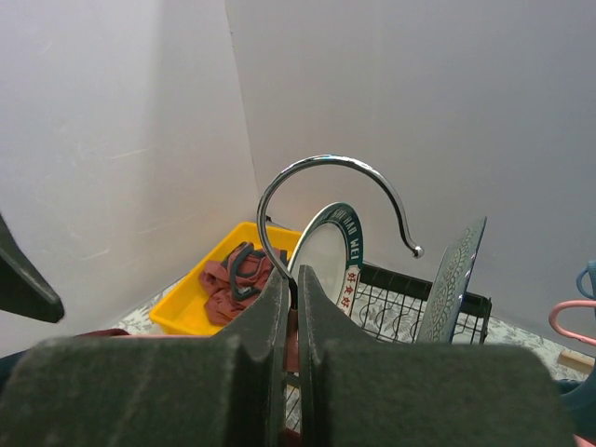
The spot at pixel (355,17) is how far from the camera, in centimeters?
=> around 67 centimeters
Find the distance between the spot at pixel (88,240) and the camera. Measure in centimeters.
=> around 77 centimeters
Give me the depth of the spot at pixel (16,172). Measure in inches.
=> around 25 inches
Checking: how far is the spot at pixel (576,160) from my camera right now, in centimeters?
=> around 56 centimeters
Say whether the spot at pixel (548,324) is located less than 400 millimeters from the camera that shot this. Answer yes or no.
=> no
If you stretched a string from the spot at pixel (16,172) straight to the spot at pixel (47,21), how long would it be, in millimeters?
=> around 261 millimeters
